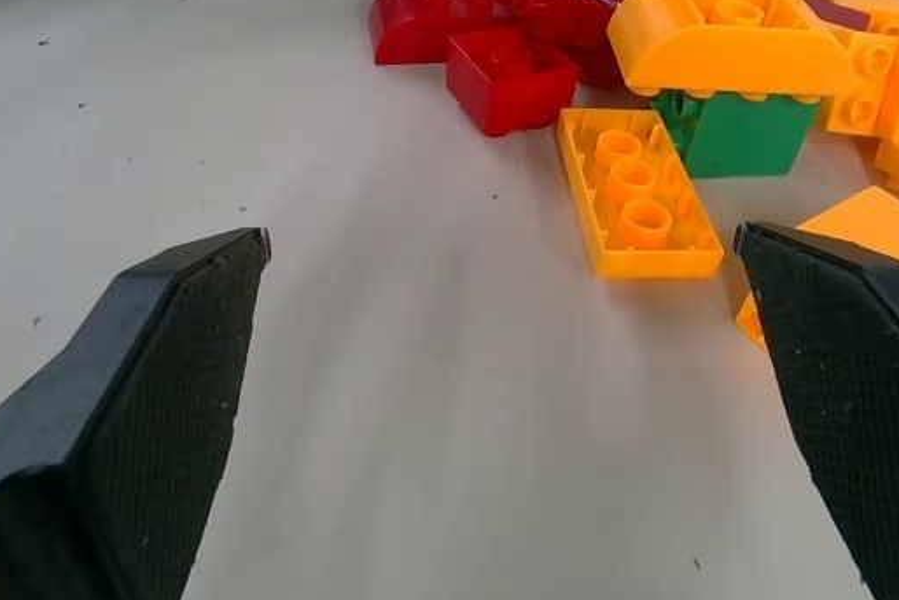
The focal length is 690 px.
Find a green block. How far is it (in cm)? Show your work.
Pixel: (726, 133)
Opposite edges: (669, 134), (804, 138)
Span in pixels = √((804 - 669)² + (138 - 134)²) = 135 px
Physical span ≈ 4.2 cm
Distance from the camera = focal length · physical span / span in pixels = 690 · 4.2 / 135 = 21.5 cm
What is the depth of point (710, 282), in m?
0.178
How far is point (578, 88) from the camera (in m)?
0.239
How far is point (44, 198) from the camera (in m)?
0.181
